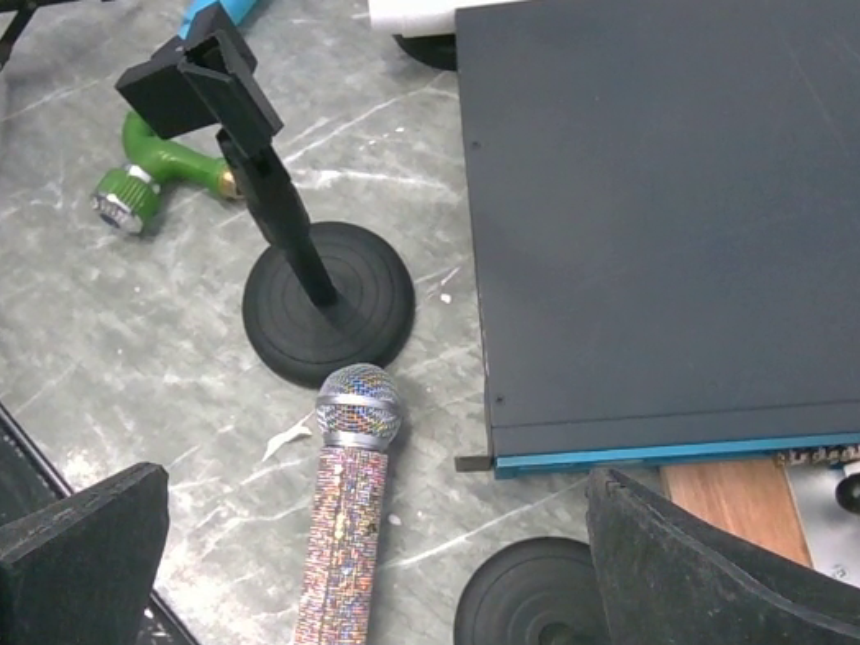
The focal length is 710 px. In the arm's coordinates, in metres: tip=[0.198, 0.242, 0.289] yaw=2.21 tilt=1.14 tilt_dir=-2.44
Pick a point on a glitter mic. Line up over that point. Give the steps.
Glitter mic: at (335, 558)
Where the gripper would land: (452, 550)
Offset right in the image ≈ -0.061 m
Offset up in the image ≈ -0.006 m
Image right, in the arm's axes = (cos(yaw), sin(yaw)) = (cos(2.21), sin(2.21)) = (-0.597, 0.803)
Image up, in the arm's axes = (-sin(yaw), cos(yaw)) = (-0.803, -0.597)
Move = offset right × image right + offset up × image up = -0.061 × (-0.597, 0.803) + (-0.006) × (-0.803, -0.597) = (0.041, -0.045) m
New position = tip + move = (0.198, 0.242) + (0.041, -0.045) = (0.239, 0.197) m
Length of the move = √(0.041² + (-0.045)²) = 0.061 m
Lined up already (within 0.02 m)? 0.061 ≥ 0.02, so no
